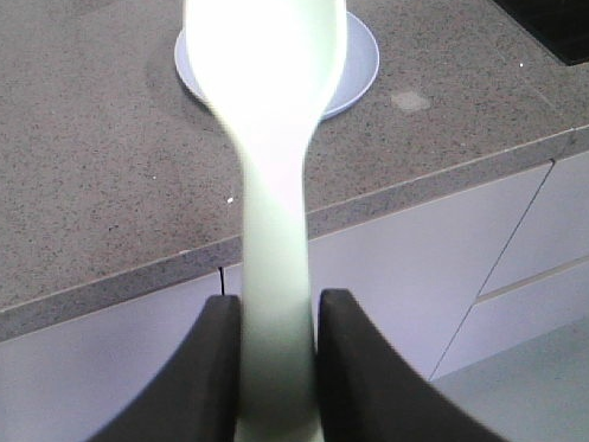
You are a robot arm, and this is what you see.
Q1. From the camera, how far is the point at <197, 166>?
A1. That's 54 cm.

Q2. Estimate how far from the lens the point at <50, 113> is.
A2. It's 58 cm away.

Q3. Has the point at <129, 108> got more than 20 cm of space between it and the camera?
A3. Yes

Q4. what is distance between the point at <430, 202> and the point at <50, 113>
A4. Best guess: 40 cm.

